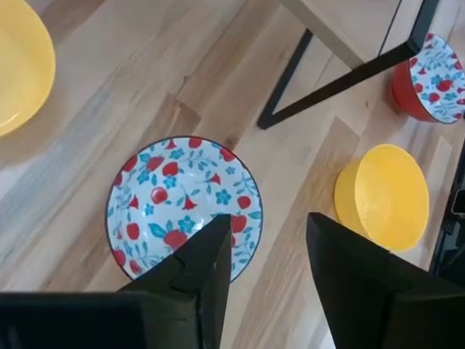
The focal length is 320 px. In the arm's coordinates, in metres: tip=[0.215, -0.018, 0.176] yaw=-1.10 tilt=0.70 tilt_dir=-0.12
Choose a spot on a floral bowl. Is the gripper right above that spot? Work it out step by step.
Floral bowl: at (183, 212)
Where the gripper would land: (165, 239)
Error right in the picture ≈ 0.015 m
Error up in the picture ≈ 0.024 m
Picture right, in the arm's axes = (cos(yaw), sin(yaw)) = (cos(-1.10), sin(-1.10)) = (0.454, -0.891)
Picture up, in the arm's axes = (-sin(yaw), cos(yaw)) = (0.891, 0.454)
Move = error right · picture right + error up · picture up = 0.015 · (0.454, -0.891) + 0.024 · (0.891, 0.454) = (0.028, -0.002) m
New position = tip + move = (0.215, -0.018) + (0.028, -0.002) = (0.243, -0.020) m
Length of the move = √(0.028² + (-0.002)²) = 0.028 m
Lined up (within 0.02 m)? 0.028 ≥ 0.02, so no
